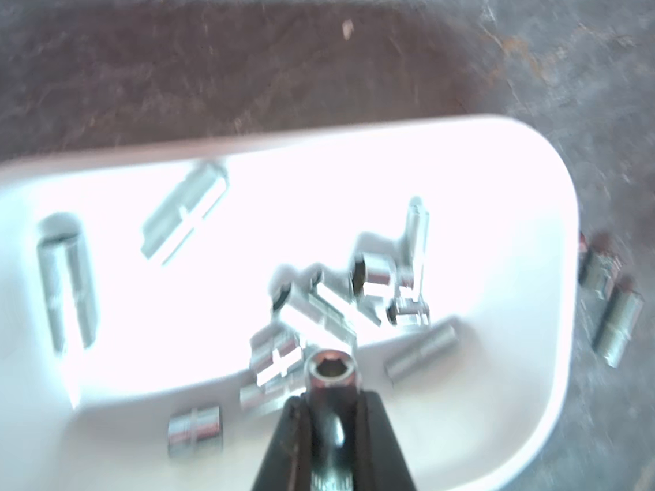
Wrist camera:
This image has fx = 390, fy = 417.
Pretend the robot grabs the short socket near x=195, y=424 and brings it to the slim socket near x=627, y=302. Does the gripper carry it left or right in the frame?
A. left
B. right
Answer: B.
Compared to the short socket near x=195, y=424, is the thin chrome socket near x=64, y=271 more to the left or to the right in this photo?
A. left
B. right
Answer: A.
Is the short socket near x=195, y=424 wider than what fits between fingers that open to 6 cm?
A. Yes
B. No
Answer: B.
Is the thin chrome socket near x=64, y=271 down or up from the short socket near x=195, y=424, going by the image?
A. down
B. up
Answer: B.
If someone dragged the thin chrome socket near x=64, y=271 to the slim socket near x=627, y=302, would that drag bring the object closer to the camera or farther from it?
A. closer
B. farther
Answer: B.
In the picture, does the path from the slim socket near x=627, y=302 to the short socket near x=195, y=424 go down or up?
A. down
B. up
Answer: A.
